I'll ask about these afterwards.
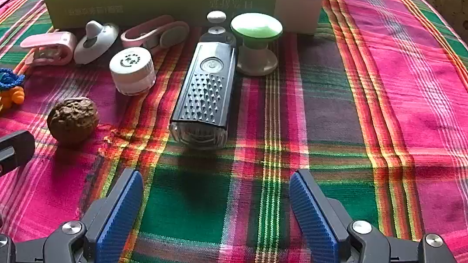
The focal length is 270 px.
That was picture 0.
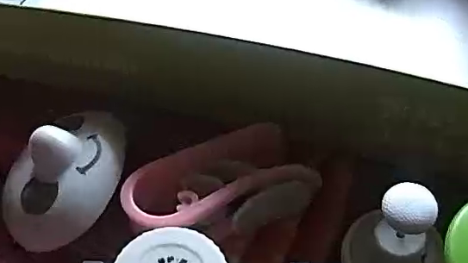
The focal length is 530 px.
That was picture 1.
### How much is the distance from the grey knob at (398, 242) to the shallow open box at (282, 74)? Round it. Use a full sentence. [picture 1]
A straight line from the grey knob at (398, 242) to the shallow open box at (282, 74) would be 2 inches long.

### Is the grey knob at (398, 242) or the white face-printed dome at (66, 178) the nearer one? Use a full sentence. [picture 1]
For the grey knob at (398, 242) versus the white face-printed dome at (66, 178), closer to the camera is the grey knob.

